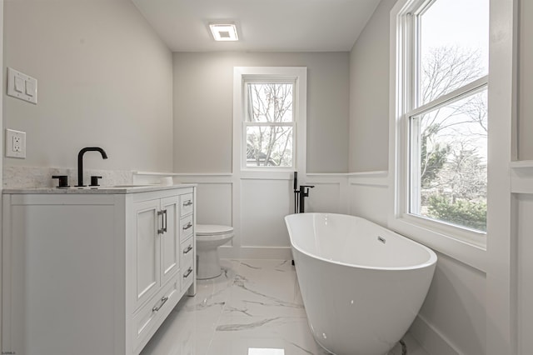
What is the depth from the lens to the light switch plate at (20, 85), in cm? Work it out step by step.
Edges: (7, 68), (36, 103)
Physical span across the line of sight ≈ 21.4 cm
Span in pixels = √((36 − 7)² + (103 − 68)²) = 45 px
Focal length ≈ 280 px
Depth = focal length × physical span / span in pixels = 280 × 21.4 / 45 = 133.2 cm
